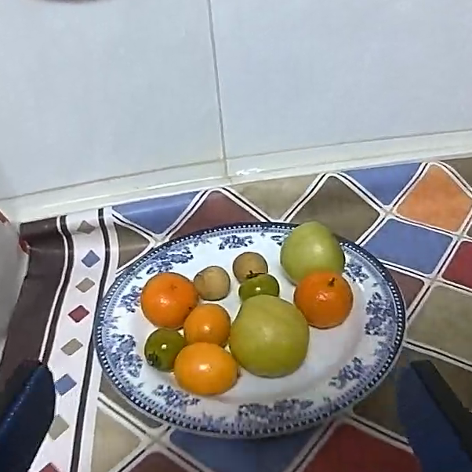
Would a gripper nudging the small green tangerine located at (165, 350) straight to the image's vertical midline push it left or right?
right
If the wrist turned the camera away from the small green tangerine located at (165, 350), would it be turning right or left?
right
